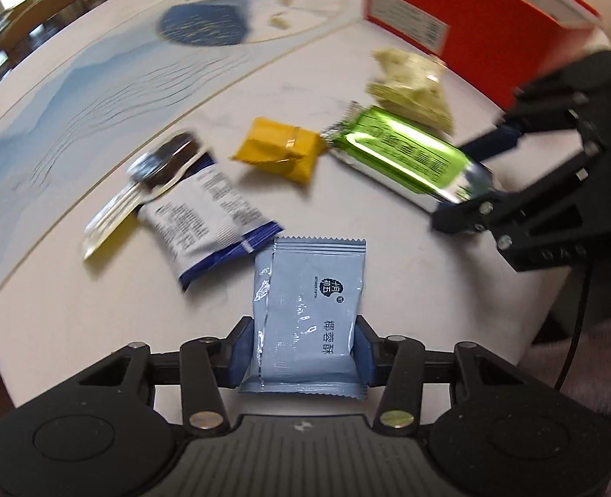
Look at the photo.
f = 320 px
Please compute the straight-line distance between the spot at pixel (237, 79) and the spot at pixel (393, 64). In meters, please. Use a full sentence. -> The distance of the spot at pixel (237, 79) from the spot at pixel (393, 64) is about 0.134 meters.
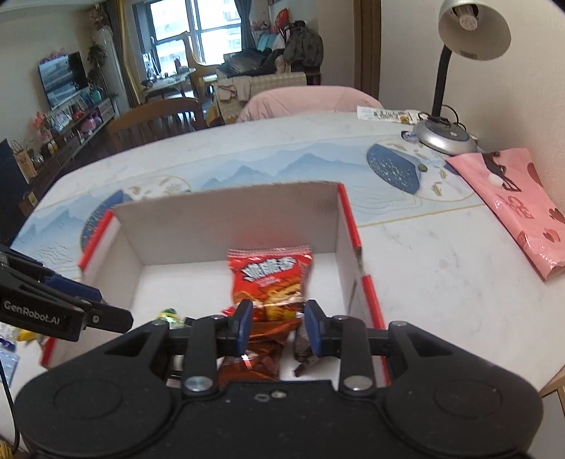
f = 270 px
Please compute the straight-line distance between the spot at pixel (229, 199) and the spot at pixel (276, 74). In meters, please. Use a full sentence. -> The distance of the spot at pixel (229, 199) from the spot at pixel (276, 74) is about 1.913 meters.
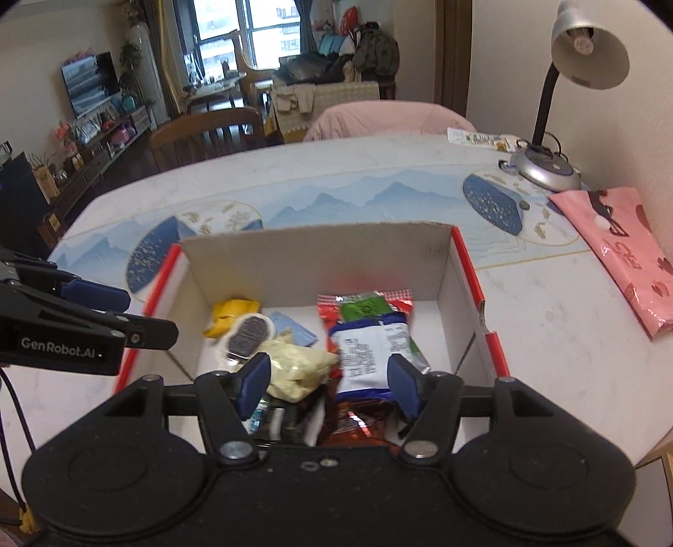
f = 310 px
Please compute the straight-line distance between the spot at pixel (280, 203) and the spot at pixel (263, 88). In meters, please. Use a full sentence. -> The distance of the spot at pixel (280, 203) from the spot at pixel (263, 88) is about 4.106 meters.
